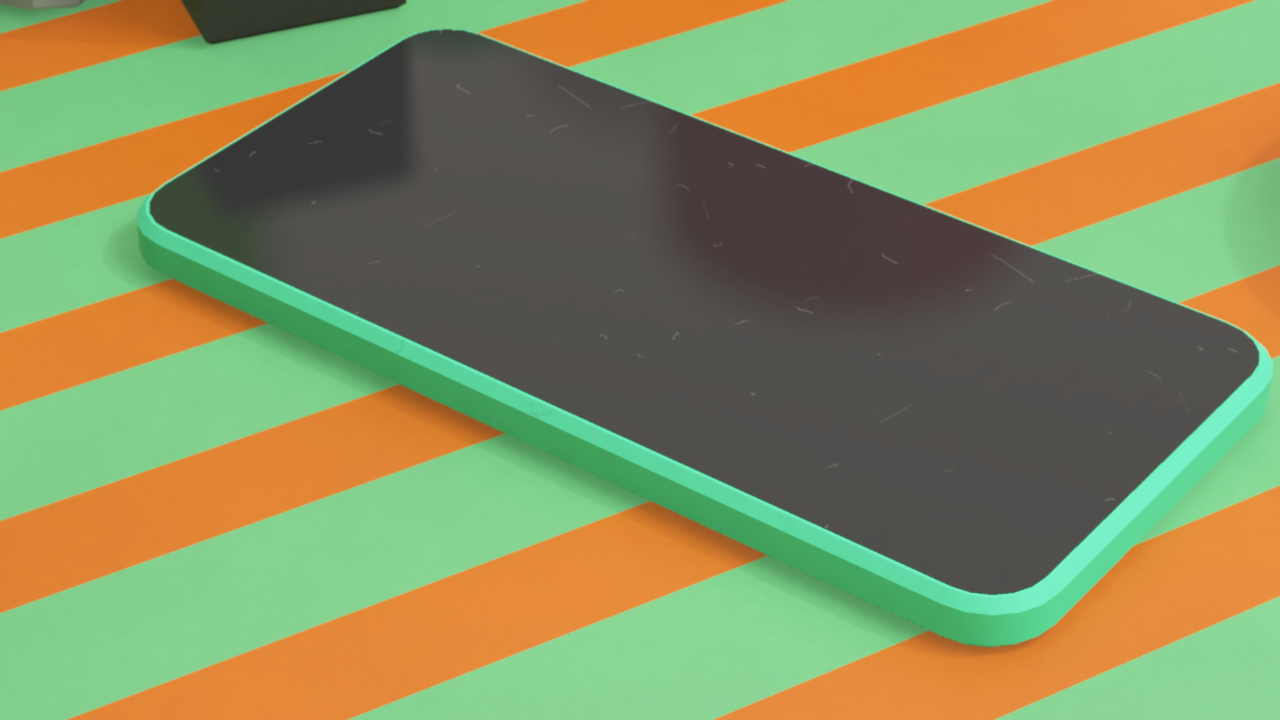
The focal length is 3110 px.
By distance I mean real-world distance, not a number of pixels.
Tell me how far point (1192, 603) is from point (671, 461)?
69mm

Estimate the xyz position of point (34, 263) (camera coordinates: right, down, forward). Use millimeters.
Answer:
(-89, -14, 457)

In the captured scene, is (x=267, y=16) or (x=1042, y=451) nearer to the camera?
(x=1042, y=451)

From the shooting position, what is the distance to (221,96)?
49.6 centimetres

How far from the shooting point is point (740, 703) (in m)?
0.378

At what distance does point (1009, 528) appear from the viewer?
0.393 metres

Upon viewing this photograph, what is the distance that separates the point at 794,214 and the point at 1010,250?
0.032 metres

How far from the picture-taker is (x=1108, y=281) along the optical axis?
43.8cm

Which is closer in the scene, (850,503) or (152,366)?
(850,503)

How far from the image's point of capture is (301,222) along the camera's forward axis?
451 mm

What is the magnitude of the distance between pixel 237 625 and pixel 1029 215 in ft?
0.473

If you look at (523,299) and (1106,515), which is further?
(523,299)

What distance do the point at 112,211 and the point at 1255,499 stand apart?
176 millimetres

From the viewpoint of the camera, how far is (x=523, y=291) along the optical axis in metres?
0.436

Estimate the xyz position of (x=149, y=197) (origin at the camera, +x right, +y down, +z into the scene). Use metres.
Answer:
(-0.072, -0.024, 0.457)

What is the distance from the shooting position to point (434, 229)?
0.449 m

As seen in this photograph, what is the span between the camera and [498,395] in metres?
0.418
